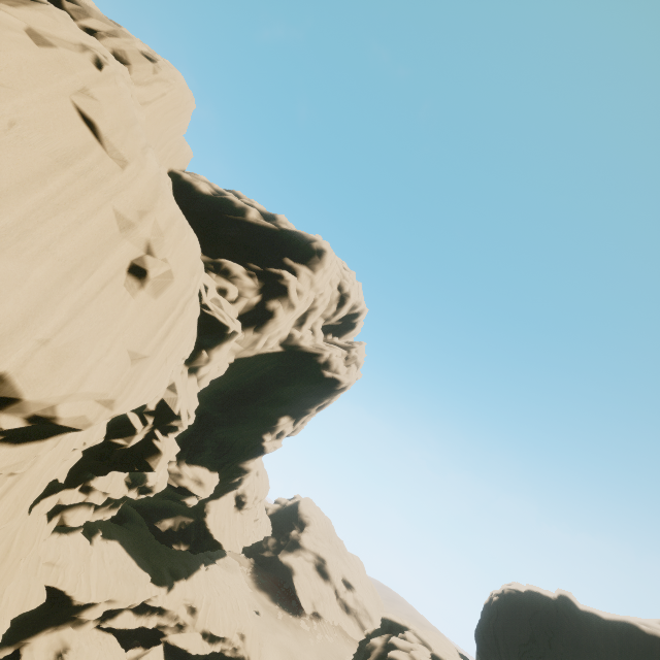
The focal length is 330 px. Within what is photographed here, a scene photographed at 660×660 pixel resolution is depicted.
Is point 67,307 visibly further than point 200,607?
No

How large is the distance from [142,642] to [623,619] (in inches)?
2085

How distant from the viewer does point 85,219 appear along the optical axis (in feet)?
30.6

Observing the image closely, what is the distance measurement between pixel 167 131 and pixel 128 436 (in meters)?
20.7

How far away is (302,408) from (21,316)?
3587 centimetres

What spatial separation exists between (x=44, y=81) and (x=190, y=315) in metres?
7.90

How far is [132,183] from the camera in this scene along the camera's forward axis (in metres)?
10.6

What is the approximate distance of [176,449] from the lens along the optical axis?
66.6ft

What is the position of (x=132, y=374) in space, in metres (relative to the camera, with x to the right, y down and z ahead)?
(-6.54, 1.48, 10.92)

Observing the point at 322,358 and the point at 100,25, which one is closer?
the point at 100,25

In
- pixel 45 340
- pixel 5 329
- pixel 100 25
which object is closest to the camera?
pixel 5 329

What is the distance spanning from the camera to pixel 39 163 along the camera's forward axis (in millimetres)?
8242

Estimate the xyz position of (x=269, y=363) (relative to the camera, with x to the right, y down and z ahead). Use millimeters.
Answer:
(-6273, 3485, 34312)

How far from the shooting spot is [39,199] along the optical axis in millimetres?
8234

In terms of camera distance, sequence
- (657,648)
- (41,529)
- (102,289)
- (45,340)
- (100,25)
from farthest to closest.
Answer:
(657,648) > (41,529) > (100,25) > (102,289) > (45,340)

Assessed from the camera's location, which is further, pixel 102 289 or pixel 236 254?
pixel 236 254

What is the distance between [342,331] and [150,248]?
108 feet

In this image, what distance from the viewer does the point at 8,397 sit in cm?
753

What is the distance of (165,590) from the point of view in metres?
35.1

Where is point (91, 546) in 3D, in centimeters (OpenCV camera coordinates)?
(-2079, 1881, 2873)

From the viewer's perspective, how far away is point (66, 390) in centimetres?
852

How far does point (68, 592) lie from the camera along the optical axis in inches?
926

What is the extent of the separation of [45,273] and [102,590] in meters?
30.9
